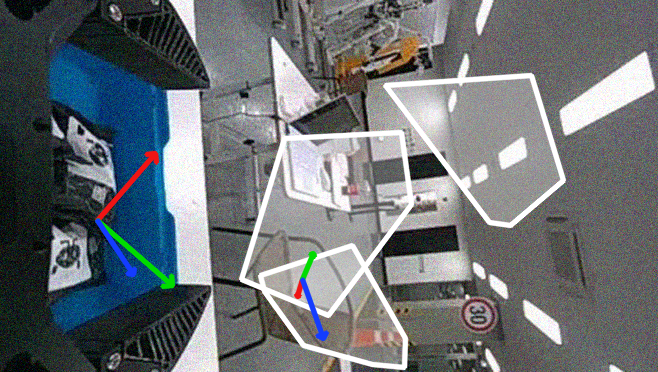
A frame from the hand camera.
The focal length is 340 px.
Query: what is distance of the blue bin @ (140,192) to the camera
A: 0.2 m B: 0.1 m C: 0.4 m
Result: C
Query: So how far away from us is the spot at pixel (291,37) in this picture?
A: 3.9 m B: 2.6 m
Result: A
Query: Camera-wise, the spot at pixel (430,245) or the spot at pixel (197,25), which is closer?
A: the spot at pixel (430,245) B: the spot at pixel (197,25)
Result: B
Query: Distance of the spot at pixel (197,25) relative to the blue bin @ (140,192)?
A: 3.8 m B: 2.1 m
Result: B
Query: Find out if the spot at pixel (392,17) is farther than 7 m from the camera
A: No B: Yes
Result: A
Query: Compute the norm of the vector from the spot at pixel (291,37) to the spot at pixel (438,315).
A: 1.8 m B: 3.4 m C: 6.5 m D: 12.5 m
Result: C
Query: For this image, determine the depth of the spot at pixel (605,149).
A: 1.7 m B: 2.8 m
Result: B
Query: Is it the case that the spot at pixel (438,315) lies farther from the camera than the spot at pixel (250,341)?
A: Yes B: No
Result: A
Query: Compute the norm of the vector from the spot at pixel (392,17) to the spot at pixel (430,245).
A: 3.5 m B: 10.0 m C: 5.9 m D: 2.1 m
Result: C
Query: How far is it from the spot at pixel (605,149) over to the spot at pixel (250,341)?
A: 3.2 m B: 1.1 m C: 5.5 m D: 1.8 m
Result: A
